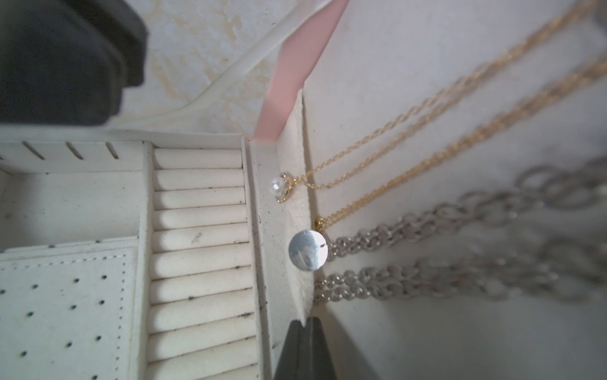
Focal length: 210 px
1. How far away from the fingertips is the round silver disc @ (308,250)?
0.033 meters
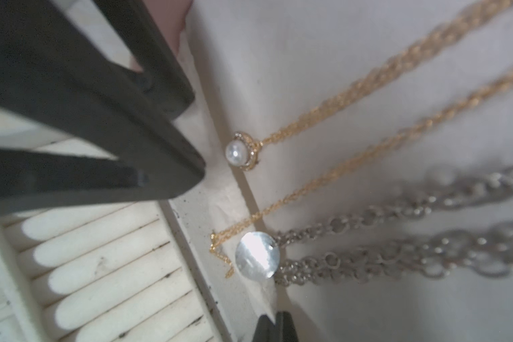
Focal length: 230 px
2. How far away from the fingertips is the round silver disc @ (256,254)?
0.027 meters
